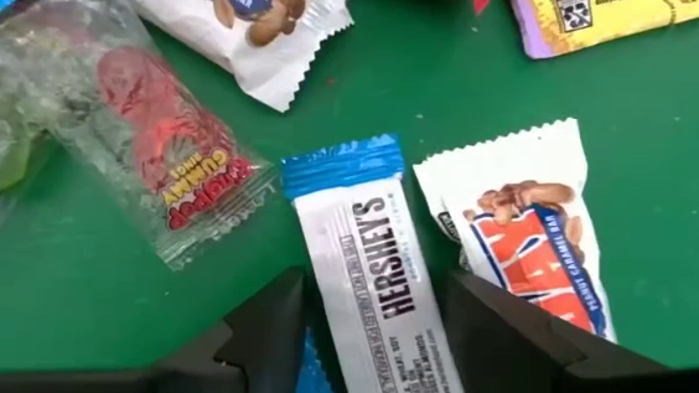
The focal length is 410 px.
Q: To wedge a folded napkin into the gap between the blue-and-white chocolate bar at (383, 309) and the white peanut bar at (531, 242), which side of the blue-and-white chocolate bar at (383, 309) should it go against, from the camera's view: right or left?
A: right
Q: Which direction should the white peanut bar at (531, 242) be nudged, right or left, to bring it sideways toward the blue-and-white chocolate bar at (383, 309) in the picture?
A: left
